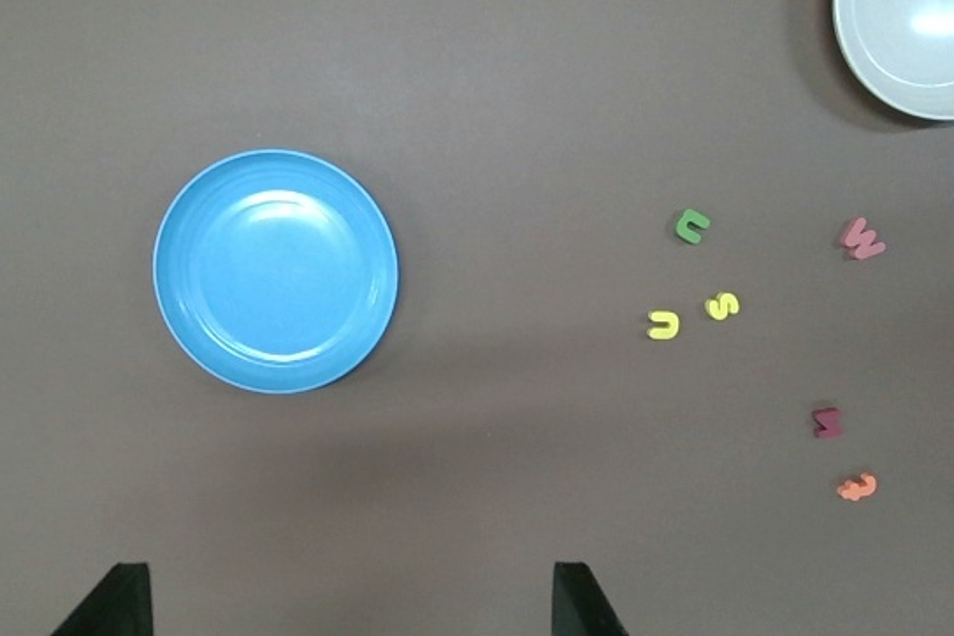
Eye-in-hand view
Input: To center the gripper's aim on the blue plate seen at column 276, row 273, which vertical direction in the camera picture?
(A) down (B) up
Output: B
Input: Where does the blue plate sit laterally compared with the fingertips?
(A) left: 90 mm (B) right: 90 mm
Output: A
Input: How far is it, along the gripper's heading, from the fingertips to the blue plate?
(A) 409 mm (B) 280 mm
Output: A
